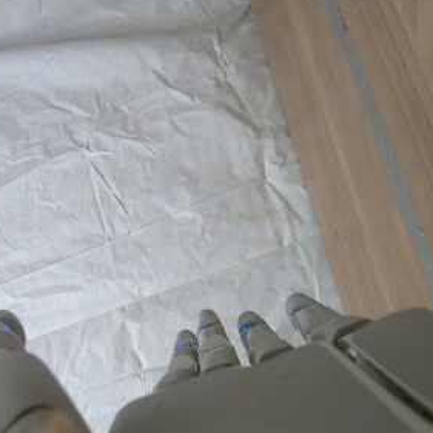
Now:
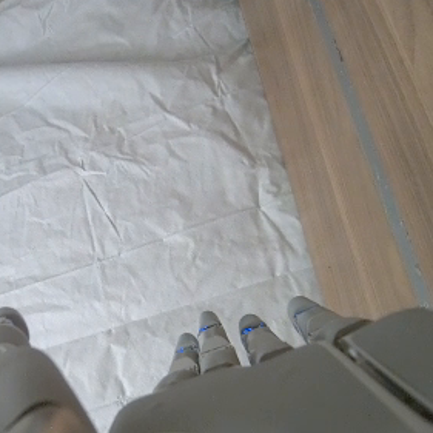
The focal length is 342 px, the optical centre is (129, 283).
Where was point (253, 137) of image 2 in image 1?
[257, 108]
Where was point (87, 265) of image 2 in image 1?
[98, 245]
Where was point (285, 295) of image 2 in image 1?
[293, 263]
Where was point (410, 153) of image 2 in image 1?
[413, 121]
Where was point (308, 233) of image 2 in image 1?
[315, 201]
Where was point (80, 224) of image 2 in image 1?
[89, 205]
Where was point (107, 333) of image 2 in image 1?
[120, 310]
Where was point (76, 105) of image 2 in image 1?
[78, 85]
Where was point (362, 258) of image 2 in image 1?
[368, 223]
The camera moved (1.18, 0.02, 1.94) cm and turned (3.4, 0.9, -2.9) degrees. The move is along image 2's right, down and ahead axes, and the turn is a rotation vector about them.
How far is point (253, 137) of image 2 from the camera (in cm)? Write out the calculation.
Same point in image 1: (257, 108)
Lens distortion: small, but non-square pixels can throw off triangulation
Estimated depth ~ 58.6 cm
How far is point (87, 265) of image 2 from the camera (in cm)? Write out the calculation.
Same point in image 1: (98, 245)
Lens distortion: small
Without the rotation = (98, 245) rotated by (-3.4, -0.9, 2.9) degrees = (94, 264)
Disparity in x = 94 - 87 = 7 px, too small to triangulate
Estimated depth ~ 63.5 cm
